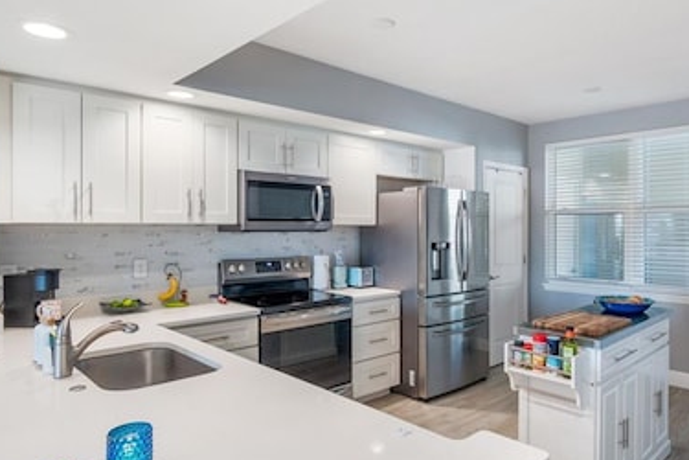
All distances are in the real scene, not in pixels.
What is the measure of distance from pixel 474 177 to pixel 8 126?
3.38 metres

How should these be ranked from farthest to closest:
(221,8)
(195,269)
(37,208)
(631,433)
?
(195,269) > (37,208) > (631,433) > (221,8)

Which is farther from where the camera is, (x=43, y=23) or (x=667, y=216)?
(x=667, y=216)

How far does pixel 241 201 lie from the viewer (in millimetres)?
3399

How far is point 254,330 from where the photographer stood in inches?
125

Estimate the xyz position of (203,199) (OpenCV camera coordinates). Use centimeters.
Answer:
(-87, -20, 330)

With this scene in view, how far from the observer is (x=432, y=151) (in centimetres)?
464

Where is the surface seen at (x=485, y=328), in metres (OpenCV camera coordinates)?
(1.30, 0.89, 4.24)

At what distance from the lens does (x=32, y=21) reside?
2.10 m

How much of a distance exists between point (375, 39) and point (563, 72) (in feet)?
4.79

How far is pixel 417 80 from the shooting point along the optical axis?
373 cm

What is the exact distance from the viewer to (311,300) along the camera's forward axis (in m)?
3.50

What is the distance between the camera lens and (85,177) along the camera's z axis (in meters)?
2.95

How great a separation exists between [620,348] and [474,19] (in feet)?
6.19

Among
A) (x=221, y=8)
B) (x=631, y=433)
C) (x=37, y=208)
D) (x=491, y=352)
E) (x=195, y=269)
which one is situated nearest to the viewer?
(x=221, y=8)

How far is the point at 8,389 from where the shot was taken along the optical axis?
1.79m

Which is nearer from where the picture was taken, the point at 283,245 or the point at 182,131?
the point at 182,131

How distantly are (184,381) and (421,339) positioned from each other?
2.34 meters

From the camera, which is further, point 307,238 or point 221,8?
point 307,238

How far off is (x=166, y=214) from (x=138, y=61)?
0.98 meters

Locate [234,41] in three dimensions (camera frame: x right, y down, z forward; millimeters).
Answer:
(-449, -808, 2174)

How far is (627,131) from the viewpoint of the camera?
4223mm

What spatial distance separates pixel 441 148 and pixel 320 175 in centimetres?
141
